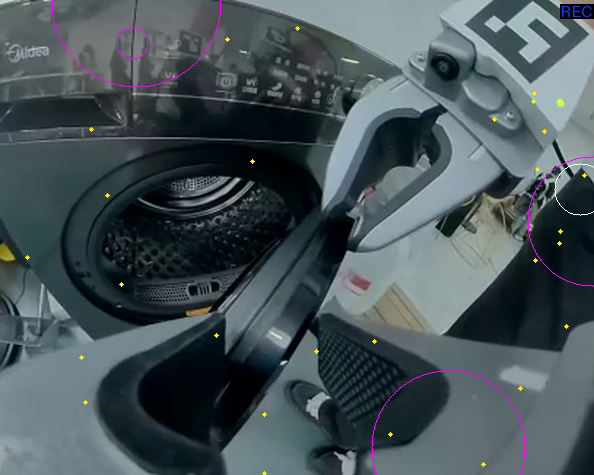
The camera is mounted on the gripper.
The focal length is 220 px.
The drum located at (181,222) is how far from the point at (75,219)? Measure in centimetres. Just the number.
20.0
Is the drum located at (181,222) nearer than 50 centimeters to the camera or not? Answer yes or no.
Yes.
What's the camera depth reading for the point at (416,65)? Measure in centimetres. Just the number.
11.6
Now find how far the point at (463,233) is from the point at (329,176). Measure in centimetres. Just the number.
250.2
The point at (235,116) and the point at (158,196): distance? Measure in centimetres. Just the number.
23.2
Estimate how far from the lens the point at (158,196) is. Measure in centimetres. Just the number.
33.3
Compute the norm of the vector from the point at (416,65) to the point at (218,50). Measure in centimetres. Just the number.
16.2
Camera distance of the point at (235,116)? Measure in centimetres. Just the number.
19.7
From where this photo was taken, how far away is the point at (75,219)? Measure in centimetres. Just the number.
19.2
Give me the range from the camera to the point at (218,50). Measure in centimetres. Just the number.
14.5
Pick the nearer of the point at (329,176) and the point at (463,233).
point at (329,176)
